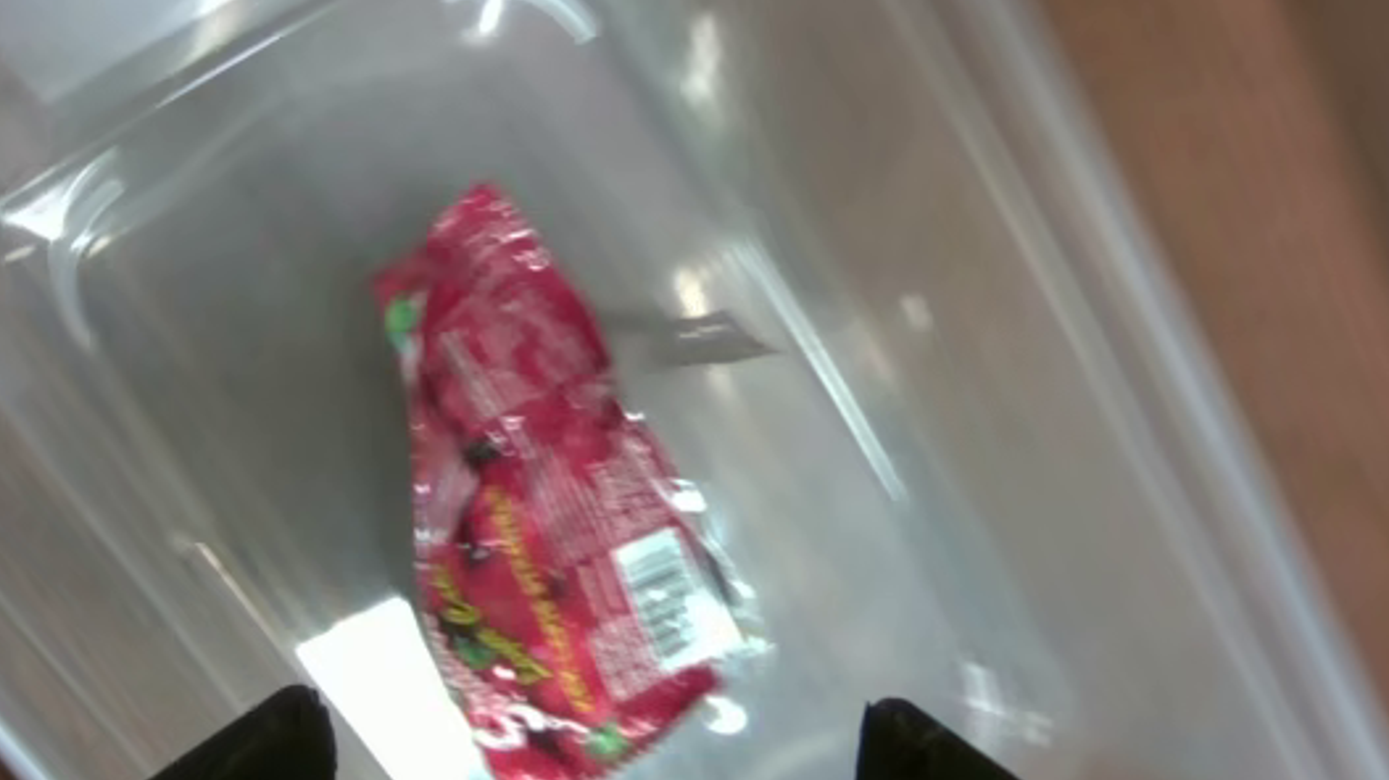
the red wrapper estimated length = 4.8 inches
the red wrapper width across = 2.4 inches
